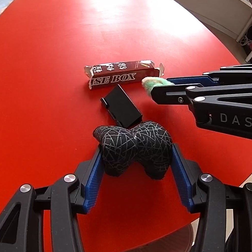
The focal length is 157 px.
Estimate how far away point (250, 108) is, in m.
0.065
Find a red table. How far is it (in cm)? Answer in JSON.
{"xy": [34, 52], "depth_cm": 17.6}
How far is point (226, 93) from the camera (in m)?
0.093
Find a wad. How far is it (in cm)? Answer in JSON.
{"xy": [152, 83], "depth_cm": 15.6}
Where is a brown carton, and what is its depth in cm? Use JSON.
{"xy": [119, 73], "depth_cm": 16.7}
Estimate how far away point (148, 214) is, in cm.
10.9
